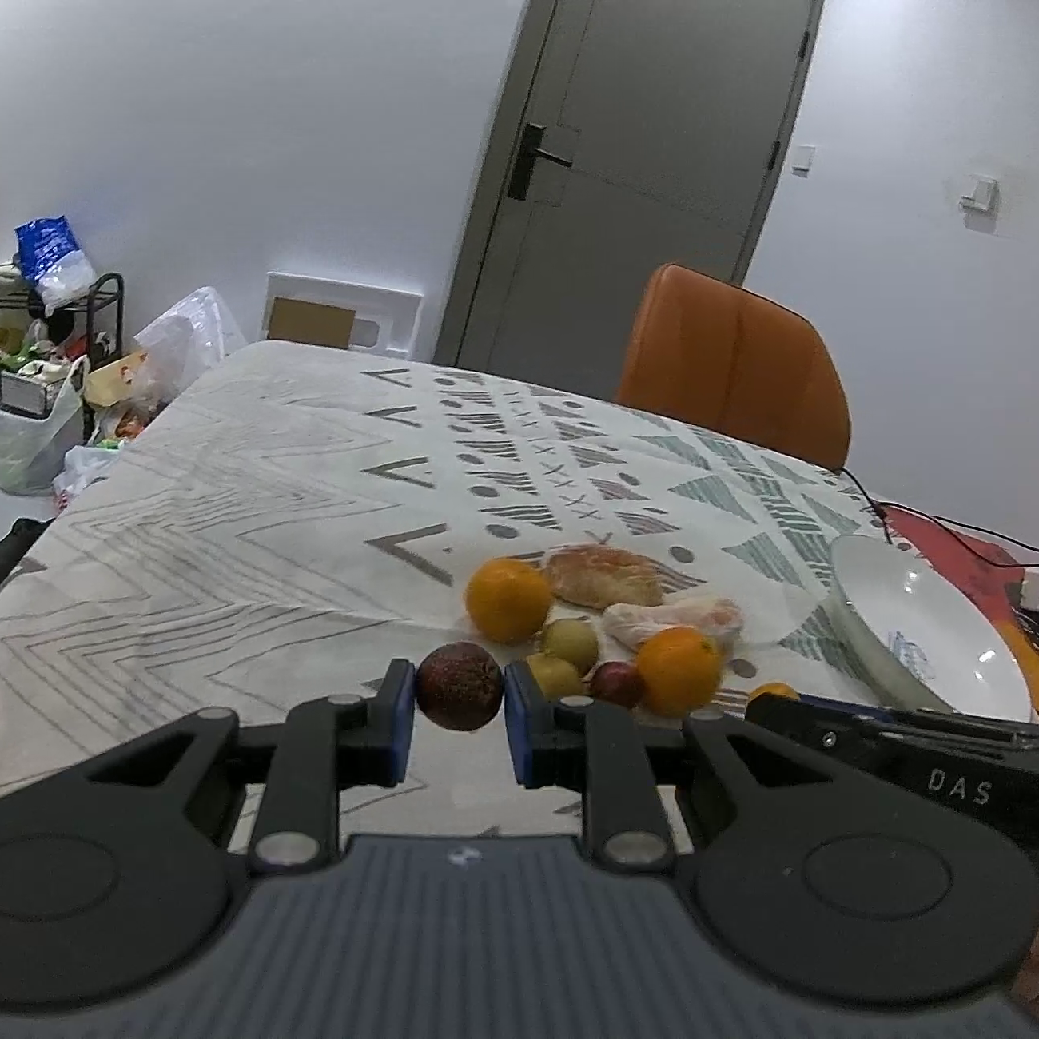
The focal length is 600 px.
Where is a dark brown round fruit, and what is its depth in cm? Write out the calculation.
Position in the image: (457, 679)
Edge pixels: (459, 642), (459, 730)
Size in the image = 730 − 642 = 88 px
Physical size ≈ 2.1 cm
Depth = focal length × physical size / size in the image = 600 × 2.1 / 88 = 14.3 cm
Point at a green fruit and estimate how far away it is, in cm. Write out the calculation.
Position in the image: (572, 640)
Edge pixels: (547, 625), (598, 657)
Size in the image = √((598 − 547)² + (657 − 625)²) = 60 px
Physical size ≈ 2.6 cm
Depth = focal length × physical size / size in the image = 600 × 2.6 / 60 = 26.0 cm
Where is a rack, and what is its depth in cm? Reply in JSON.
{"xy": [110, 290], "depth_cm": 145.3}
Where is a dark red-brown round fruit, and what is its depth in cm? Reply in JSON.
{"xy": [617, 683], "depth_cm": 23.4}
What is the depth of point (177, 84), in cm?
116.4
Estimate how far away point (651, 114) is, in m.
1.331
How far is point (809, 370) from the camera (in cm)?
84.4
